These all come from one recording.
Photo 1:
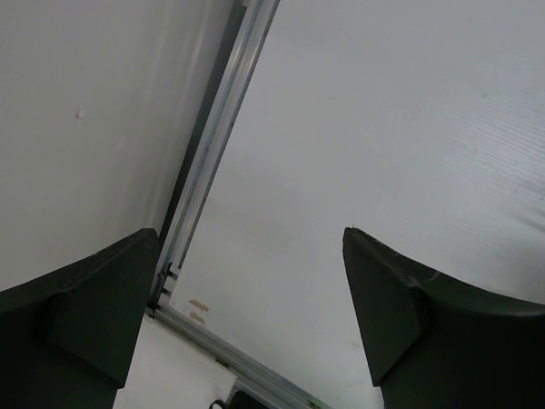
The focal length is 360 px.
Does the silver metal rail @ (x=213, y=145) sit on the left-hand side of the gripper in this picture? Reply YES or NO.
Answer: YES
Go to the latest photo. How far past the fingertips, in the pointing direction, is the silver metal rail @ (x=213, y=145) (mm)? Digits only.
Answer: 271
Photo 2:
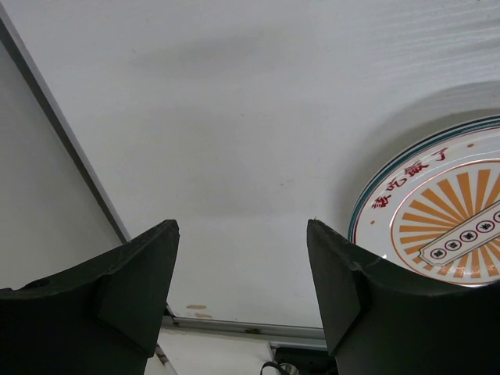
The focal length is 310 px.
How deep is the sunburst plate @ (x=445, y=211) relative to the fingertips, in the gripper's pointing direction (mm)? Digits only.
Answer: 58
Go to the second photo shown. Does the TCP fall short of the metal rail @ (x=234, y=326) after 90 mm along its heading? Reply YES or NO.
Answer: NO
